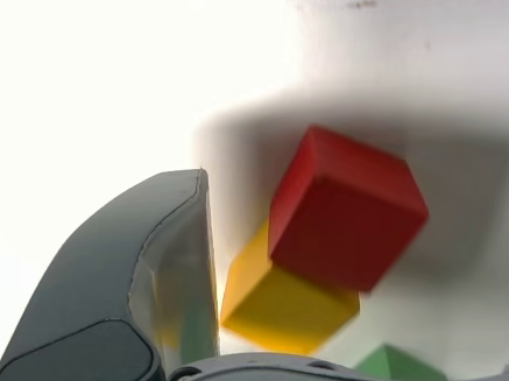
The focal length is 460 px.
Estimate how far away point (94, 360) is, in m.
0.069
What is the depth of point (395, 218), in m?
0.147
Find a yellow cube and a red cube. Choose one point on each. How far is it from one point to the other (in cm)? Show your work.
Yellow cube: at (271, 308), depth ≈ 17.7 cm
Red cube: at (350, 210), depth ≈ 14.8 cm
Offset in the image plane ≈ 4.3 cm
Depth offset = 17.7 − 14.8 = 2.9 cm
Distance = √(offset in the image plane² + depth offset²) = √(4.3² + 2.9²) = 5.2 cm
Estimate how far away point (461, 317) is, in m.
0.215
